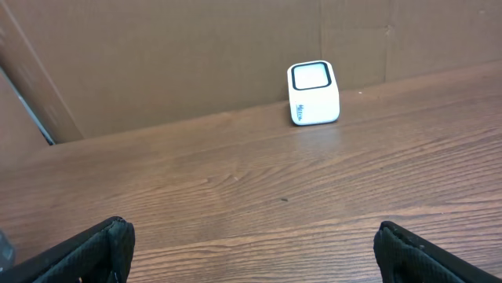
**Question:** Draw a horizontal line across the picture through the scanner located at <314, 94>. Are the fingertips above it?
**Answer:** no

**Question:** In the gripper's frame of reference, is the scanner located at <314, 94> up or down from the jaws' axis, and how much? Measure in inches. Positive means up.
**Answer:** -2.2

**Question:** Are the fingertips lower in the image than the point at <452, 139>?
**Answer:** yes

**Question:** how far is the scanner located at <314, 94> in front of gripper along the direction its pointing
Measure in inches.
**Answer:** 15.4

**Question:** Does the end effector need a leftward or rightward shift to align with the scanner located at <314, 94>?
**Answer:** right

